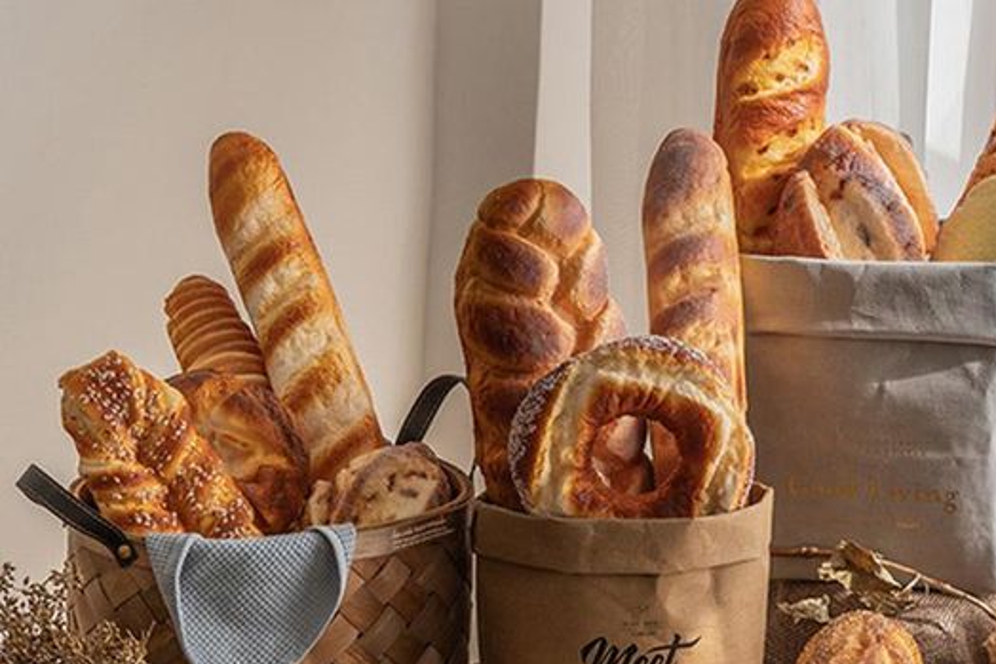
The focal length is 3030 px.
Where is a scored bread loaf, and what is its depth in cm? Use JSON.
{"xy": [289, 303], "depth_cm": 198.1}
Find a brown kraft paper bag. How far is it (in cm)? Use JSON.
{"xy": [620, 636], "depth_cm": 189.5}
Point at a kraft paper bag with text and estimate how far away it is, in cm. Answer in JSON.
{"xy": [913, 402], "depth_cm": 208.1}
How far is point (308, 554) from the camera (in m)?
1.83
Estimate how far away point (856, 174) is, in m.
2.07
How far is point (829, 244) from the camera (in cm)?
208.5
